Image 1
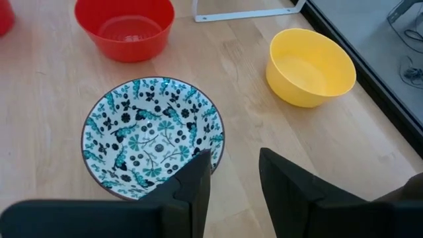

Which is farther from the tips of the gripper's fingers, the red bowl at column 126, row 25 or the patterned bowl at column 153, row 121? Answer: The red bowl
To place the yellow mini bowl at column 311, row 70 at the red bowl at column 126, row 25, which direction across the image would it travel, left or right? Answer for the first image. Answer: Left
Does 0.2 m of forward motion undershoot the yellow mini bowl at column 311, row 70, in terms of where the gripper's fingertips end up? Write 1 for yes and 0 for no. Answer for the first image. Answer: 1
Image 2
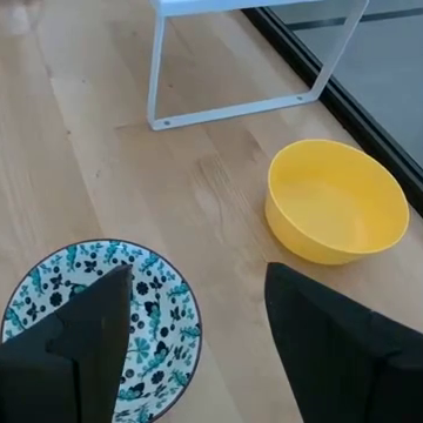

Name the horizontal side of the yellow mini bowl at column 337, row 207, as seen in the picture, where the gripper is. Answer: Left
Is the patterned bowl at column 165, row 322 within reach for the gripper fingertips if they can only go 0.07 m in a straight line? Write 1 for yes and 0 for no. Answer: 0
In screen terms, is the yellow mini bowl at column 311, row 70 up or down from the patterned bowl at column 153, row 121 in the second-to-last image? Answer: Up
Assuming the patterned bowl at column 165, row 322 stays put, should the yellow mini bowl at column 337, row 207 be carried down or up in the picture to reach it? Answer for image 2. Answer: Down
